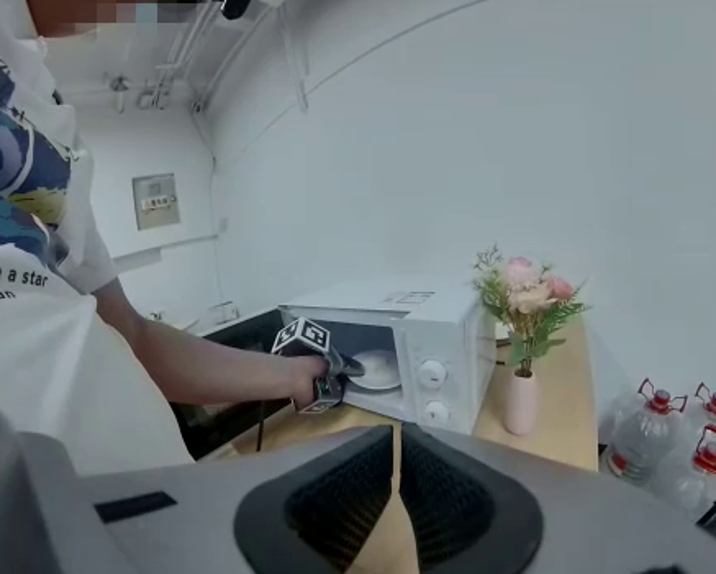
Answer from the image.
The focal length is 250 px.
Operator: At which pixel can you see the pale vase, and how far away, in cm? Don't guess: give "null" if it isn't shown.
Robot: (523, 399), 32.6 cm
